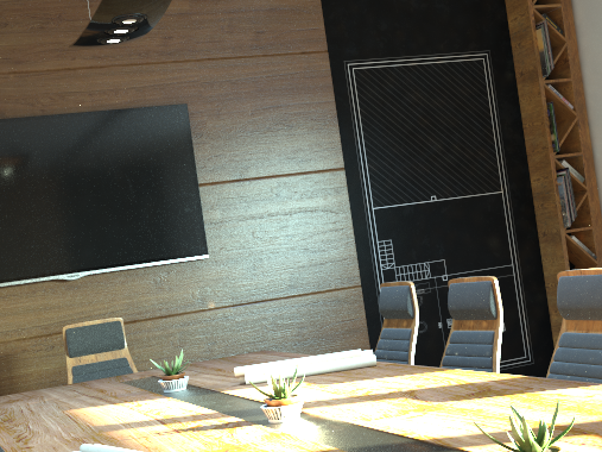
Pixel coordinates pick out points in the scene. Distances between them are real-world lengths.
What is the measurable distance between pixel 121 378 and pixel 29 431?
1.71 meters

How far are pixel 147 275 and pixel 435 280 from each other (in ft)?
7.98

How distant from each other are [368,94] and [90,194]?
8.04 feet

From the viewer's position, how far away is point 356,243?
8440mm

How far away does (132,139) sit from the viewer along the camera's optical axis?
302 inches

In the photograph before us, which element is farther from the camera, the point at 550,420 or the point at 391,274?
the point at 391,274

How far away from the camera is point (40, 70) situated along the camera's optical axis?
24.8 feet

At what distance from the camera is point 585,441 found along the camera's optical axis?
254cm

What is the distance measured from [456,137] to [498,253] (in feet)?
3.42

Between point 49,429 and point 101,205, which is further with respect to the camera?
point 101,205

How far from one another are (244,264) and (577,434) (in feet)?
17.9

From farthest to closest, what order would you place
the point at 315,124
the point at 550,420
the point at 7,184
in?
the point at 315,124
the point at 7,184
the point at 550,420

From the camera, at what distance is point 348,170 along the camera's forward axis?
846 centimetres

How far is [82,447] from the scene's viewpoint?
3287mm

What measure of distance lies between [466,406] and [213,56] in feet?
17.0

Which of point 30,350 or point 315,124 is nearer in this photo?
point 30,350

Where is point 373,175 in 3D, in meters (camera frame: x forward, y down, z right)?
(8.53, -0.41, 0.59)

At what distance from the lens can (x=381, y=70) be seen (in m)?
8.63

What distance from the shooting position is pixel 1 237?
7.28 meters

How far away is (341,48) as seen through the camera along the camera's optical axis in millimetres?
8523

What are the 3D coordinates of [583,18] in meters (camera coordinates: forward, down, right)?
(8.70, -1.69, 2.31)

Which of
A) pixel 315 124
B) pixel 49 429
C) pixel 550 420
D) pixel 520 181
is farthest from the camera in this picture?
pixel 520 181

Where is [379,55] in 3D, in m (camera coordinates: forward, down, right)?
(8.64, -1.39, 0.64)
